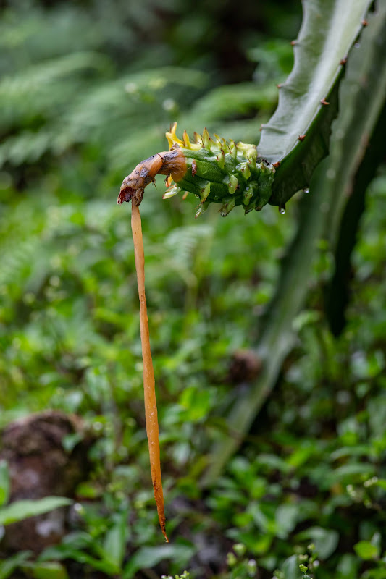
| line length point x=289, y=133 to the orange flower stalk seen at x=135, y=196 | 0.130 metres |
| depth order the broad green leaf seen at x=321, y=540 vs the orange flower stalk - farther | the broad green leaf |
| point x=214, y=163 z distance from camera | 0.543 metres |
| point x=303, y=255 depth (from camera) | 0.856 metres |
